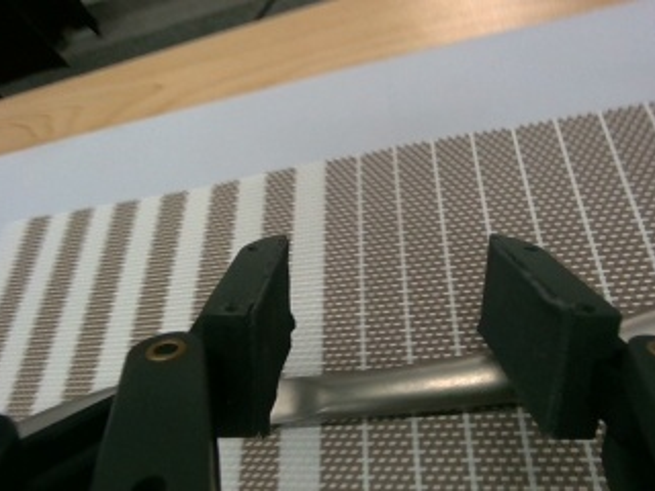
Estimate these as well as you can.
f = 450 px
Is a metal utensil handle in the frame? Reply YES or NO. YES
